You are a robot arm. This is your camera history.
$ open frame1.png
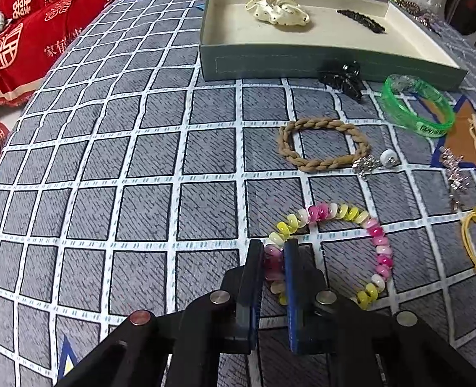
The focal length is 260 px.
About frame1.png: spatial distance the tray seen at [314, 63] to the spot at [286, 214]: 0.136 metres
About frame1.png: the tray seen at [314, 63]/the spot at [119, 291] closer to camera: The spot at [119, 291]
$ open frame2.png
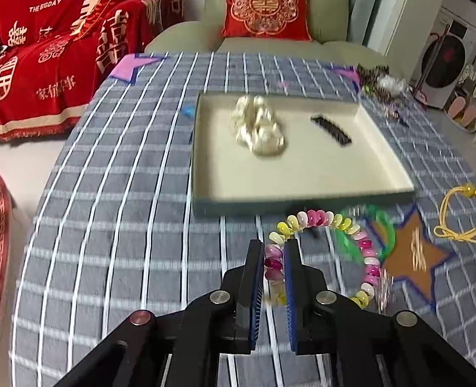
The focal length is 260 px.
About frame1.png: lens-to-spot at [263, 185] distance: 0.155 metres
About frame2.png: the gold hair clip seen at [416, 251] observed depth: 0.264 metres
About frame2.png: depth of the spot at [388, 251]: 0.261 metres
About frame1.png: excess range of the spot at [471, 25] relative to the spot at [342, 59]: 0.836 metres
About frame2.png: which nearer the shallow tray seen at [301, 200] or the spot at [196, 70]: The shallow tray seen at [301, 200]
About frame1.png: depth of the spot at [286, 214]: 0.145 metres
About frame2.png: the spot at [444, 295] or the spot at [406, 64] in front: The spot at [444, 295]
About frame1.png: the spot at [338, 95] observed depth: 0.196 metres
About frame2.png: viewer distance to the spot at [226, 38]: 0.994 metres
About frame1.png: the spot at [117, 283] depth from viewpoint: 0.127 metres
